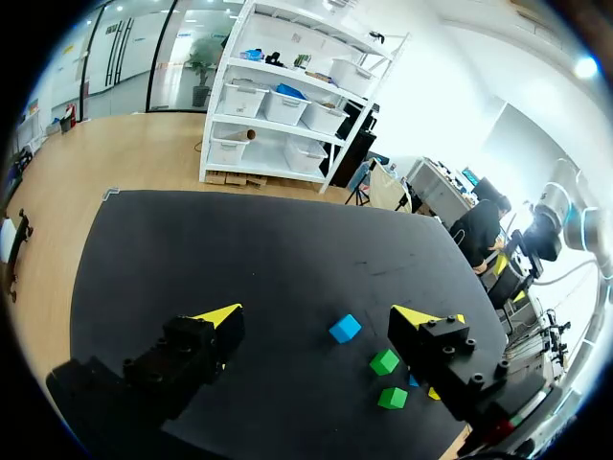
**Question:** Out of the lone blue cube at pixel (344, 329) and the point at (323, 257), which one is the farther away?
**Answer:** point at (323, 257)

**Question:** Identify the one closer to the camera: the point at (467, 111) or the point at (256, 116).
**Answer:** point at (256, 116)

**Question:** What's the camera depth reading for the point at (218, 75)? Use mm.
**Answer:** 852

**Question:** How far is the point at (346, 159) from where the picture was taken? Use mm.
**Answer:** 1907

**Question:** What's the z-distance of the point at (385, 318) from the camera? Use mm.
**Answer:** 343

**Question:** please estimate depth for the point at (272, 285)
Use mm.
**Answer:** 302

**Question:** what's the real distance the point at (385, 318) to the lone blue cube at pixel (344, 329)
Use mm.
**Answer:** 121

